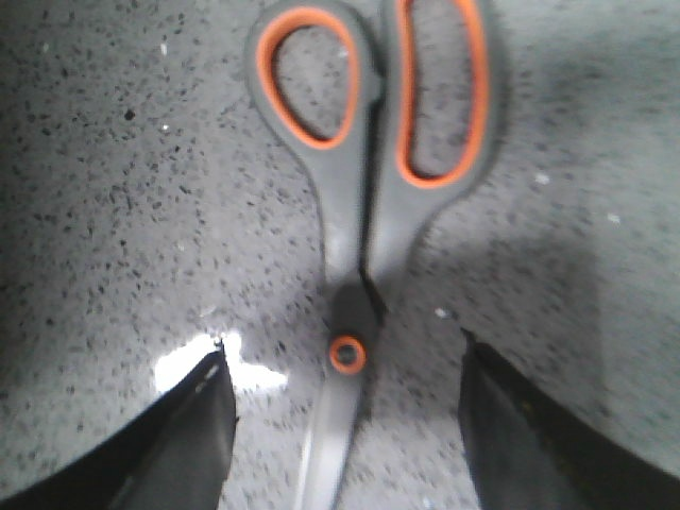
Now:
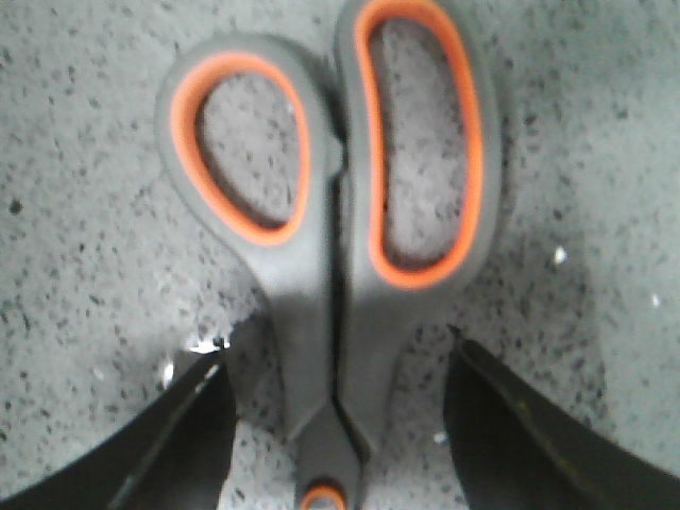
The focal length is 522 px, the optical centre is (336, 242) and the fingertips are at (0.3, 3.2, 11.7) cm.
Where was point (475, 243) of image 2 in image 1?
[476, 159]
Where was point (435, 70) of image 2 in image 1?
[454, 34]
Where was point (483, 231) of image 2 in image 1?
[483, 152]
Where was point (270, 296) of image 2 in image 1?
[318, 190]
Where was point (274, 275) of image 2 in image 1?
[323, 173]
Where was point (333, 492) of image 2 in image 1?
[355, 341]
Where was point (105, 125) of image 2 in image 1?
[203, 59]
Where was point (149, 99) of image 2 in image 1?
[238, 41]
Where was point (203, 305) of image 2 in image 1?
[265, 199]
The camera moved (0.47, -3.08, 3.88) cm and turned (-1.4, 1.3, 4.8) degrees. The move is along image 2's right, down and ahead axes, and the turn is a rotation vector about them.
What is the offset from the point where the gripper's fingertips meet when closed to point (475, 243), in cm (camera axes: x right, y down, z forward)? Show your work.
Match in image 1: (476, 159)
Lens distortion: small
Without the rotation = (476, 159) rotated by (1.4, -1.3, -4.8) degrees = (456, 135)
Parallax in y = 135 - 243 = -108 px
Pixels from centre = 135 - 242 = -107 px
Depth = (focal length · move down - pixels from centre · move ahead) / parallax = (522 · (-3.08) - (-107) · 3.88) / (-108) = (-1607.76 - (-415.16)) / (-108) = -1192.6 / (-108) = 11.0 cm
Right of the camera = (x - centre x) · depth / focal length = (475 - 336) · 11.0 / 522 = 2.9 cm
Down from the camera = (y - centre y) · depth / focal length = (243 - 242) · 11.0 / 522 = 0.0 cm
From the fingertips = (right, down, depth) - fingertips = (2.9, 0.0, 11.0) - (0.3, 3.2, 11.7) = (2.6, -3.2, -0.7) cm
Would the fingertips close on that exact spot? no
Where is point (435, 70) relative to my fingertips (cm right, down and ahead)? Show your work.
Match in image 1: (454, 34)
Lens distortion: small
Without the rotation = (454, 34) rotated by (1.4, -1.3, -4.8) degrees = (424, 11)
Parallax in y = 11 - 70 = -59 px
Pixels from centre = 11 - 242 = -231 px
Depth = (focal length · move down - pixels from centre · move ahead) / parallax = (522 · (-3.08) - (-231) · 3.88) / (-59) = (-1607.76 - (-896.28)) / (-59) = -711.48 / (-59) = 12.1 cm
Right of the camera = (x - centre x) · depth / focal length = (435 - 336) · 12.1 / 522 = 2.3 cm
Down from the camera = (y - centre y) · depth / focal length = (70 - 242) · 12.1 / 522 = -4.0 cm
From the fingertips = (right, down, depth) - fingertips = (2.3, -4.0, 12.1) - (0.3, 3.2, 11.7) = (2.0, -7.2, 0.4) cm
Would the fingertips close on that exact spot? no
